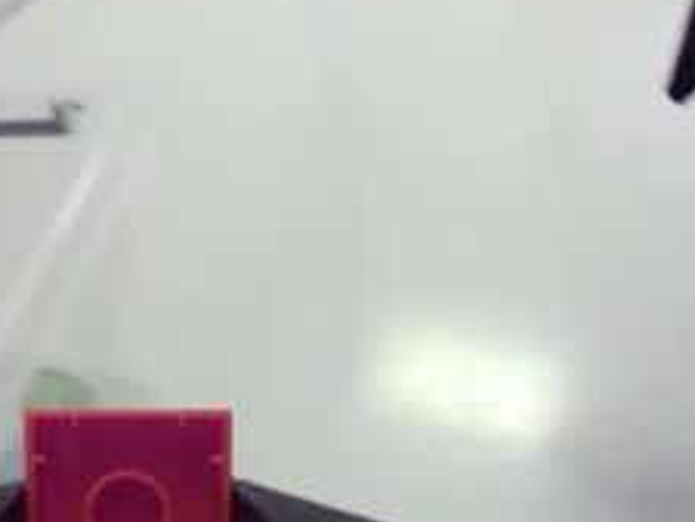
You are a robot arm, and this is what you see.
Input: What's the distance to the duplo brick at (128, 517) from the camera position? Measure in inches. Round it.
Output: Maybe 4 inches.
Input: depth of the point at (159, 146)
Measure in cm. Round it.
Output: Around 50 centimetres.
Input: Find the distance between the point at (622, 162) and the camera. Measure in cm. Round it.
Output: It's about 47 centimetres away.
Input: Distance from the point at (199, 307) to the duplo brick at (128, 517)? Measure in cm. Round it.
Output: ~31 centimetres
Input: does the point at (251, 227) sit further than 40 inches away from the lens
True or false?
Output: false
